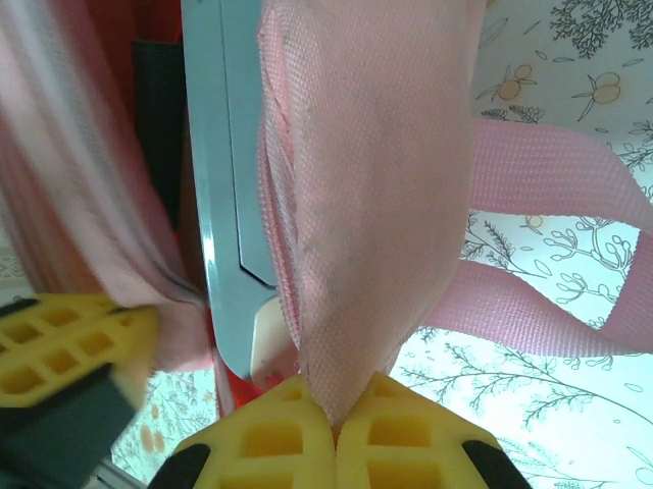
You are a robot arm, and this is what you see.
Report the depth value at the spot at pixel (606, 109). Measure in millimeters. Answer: The spot at pixel (606, 109) sits about 195 millimeters away.
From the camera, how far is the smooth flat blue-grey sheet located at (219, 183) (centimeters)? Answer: Maybe 13.0 centimeters.
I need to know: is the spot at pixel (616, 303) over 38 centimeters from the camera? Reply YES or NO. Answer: NO
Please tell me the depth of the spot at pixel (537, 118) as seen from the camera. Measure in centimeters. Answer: The spot at pixel (537, 118) sits about 21.6 centimeters away.
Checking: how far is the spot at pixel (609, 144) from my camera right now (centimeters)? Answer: Approximately 19.5 centimeters.
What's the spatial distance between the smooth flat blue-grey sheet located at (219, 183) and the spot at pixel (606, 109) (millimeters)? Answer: 191 millimeters
